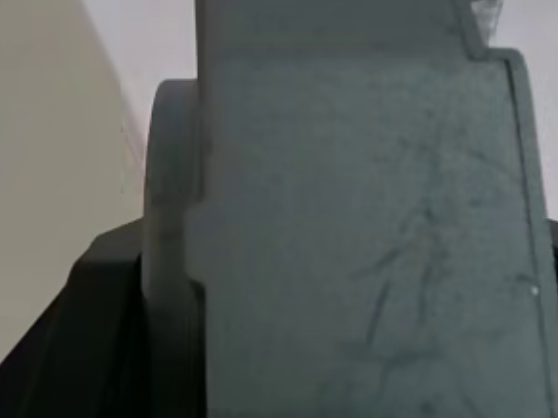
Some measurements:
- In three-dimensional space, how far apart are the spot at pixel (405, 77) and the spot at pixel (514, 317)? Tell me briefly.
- approx 0.9 in
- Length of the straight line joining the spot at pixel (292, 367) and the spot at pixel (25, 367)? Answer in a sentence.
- The distance is about 1.0 in.
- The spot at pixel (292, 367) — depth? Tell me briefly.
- 2.4 in from the camera.
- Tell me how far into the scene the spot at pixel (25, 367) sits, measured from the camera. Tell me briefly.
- 2.6 in.
